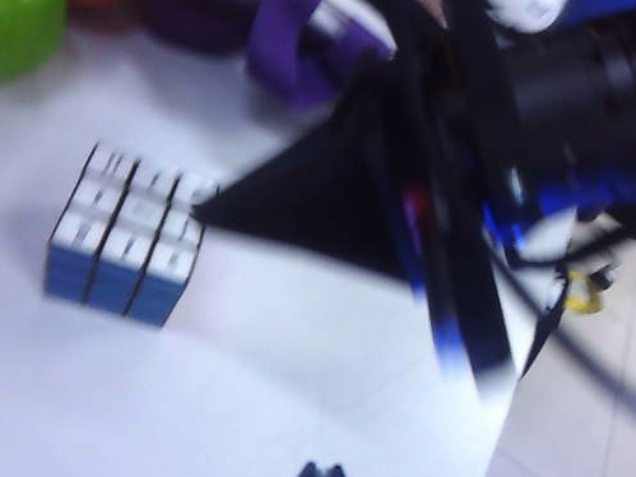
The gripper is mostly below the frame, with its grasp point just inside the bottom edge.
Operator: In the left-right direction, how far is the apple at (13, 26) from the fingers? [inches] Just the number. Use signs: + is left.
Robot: +6.6
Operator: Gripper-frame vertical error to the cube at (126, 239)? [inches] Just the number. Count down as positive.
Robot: +1.6
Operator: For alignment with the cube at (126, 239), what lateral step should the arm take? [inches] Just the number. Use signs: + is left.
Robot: +4.0
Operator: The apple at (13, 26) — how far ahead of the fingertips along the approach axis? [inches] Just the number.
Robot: 8.9
